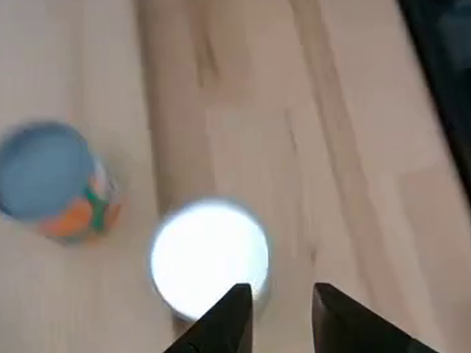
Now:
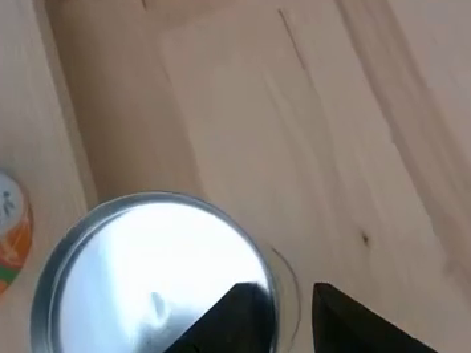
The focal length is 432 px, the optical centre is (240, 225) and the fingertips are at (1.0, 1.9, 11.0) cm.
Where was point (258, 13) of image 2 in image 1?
[272, 109]
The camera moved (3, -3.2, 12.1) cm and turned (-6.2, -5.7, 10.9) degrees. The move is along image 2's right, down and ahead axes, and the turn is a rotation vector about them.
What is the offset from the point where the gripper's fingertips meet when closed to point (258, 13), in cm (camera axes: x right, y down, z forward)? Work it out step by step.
Same point in image 1: (272, 109)
Lens distortion: small
With the camera's turn undone = (272, 109) rotated by (6.2, 5.7, -10.9) degrees = (289, 48)
Parallax in y = 48 - 13 = 35 px
Pixels from centre = 48 - 225 = -177 px
Depth = (focal length × move down - pixels from centre × move ahead) / parallax = (432 × (-3.2) - (-177) × 12.1) / 35 = (-1382.4 - (-2141.7)) / 35 = 759.3 / 35 = 21.7 cm
Right of the camera = (x - centre x) × depth / focal length = (258 - 240) × 21.7 / 432 = 0.9 cm
Down from the camera = (y - centre y) × depth / focal length = (13 - 225) × 21.7 / 432 = -10.6 cm
From the fingertips = (right, down, depth) - fingertips = (0.9, -10.6, 21.7) - (1.0, 1.9, 11.0) = (-0.1, -12.5, 10.7) cm
If I closed now, would that point be between the fingertips? no
